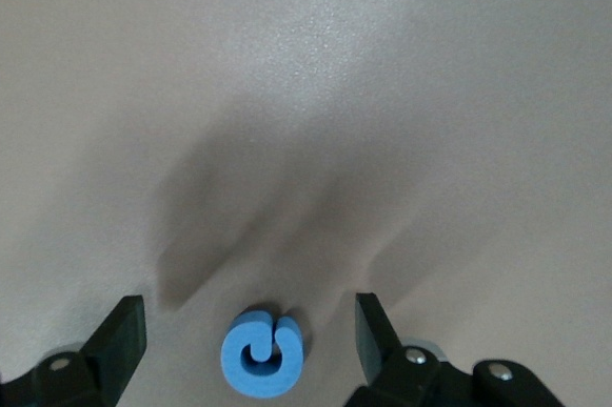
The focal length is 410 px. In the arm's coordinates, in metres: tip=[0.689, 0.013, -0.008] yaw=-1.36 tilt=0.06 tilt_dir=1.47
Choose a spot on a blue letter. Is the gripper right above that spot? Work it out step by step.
Blue letter: pixel (262, 354)
Where the gripper would land: (250, 304)
Error right in the picture ≈ 0.005 m
Error up in the picture ≈ -0.015 m
Picture right, in the arm's axes = (cos(yaw), sin(yaw)) = (cos(-1.36), sin(-1.36)) = (0.209, -0.978)
Picture up, in the arm's axes = (-sin(yaw), cos(yaw)) = (0.978, 0.209)
Move = error right * picture right + error up * picture up = 0.005 * (0.209, -0.978) + (-0.015) * (0.978, 0.209) = (-0.014, -0.008) m
Goal = tip + move = (0.689, 0.013) + (-0.014, -0.008) = (0.675, 0.005) m
Distance to move = sqrt((-0.014)^2 + (-0.008)^2) = 0.016 m
Lined up (within 0.02 m)? 0.016 < 0.02, so yes
